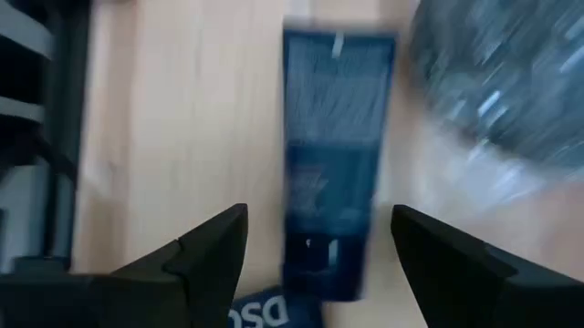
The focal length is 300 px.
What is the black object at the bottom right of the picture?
It is one of the gripper's fingers.

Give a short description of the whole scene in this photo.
Two black gripper fingers reach in from the bottom on either side of a dark blue, tube-like item lying on a pale, wood-toned surface. A shiny, see-through object sits at the upper right, and dark items with pale stripes or bars run along the left edge. Part of another dark blue item with light lettering shows at the bottom.

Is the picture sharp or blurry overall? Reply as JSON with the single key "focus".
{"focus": "blurry"}

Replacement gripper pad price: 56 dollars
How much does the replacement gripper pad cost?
56 dollars

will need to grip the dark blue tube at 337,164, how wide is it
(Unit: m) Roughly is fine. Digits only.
0.03

